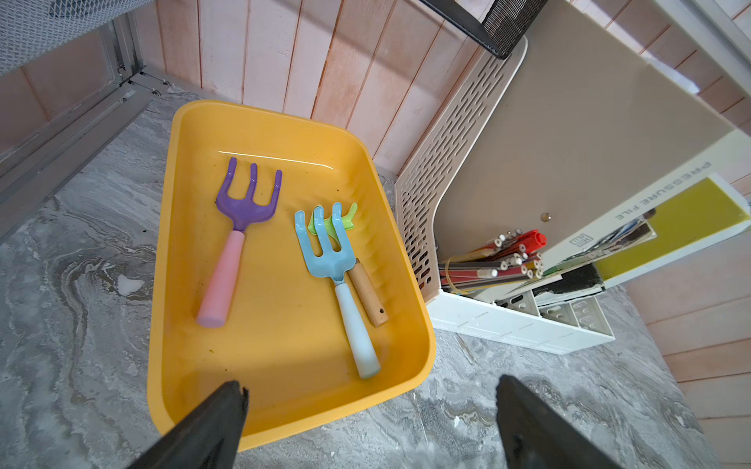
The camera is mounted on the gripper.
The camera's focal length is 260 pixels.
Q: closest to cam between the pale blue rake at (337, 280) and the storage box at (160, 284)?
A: The storage box.
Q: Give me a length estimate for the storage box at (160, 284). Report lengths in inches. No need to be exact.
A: 14 in.
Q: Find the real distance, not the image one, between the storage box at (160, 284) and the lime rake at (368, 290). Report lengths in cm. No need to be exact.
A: 21 cm.
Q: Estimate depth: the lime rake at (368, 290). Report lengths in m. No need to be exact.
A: 0.33 m.
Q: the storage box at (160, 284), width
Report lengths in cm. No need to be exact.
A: 24 cm.
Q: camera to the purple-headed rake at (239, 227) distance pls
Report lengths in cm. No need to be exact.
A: 31 cm.
